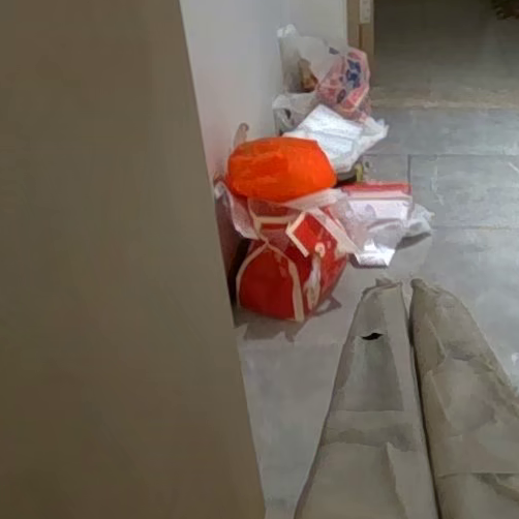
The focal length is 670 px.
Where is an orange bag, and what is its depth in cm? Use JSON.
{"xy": [279, 169], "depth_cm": 114.3}
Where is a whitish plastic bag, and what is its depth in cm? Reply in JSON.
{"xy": [343, 138], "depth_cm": 164.9}
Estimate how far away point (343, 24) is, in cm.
202.2
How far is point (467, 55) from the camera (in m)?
2.609
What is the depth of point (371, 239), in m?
1.466
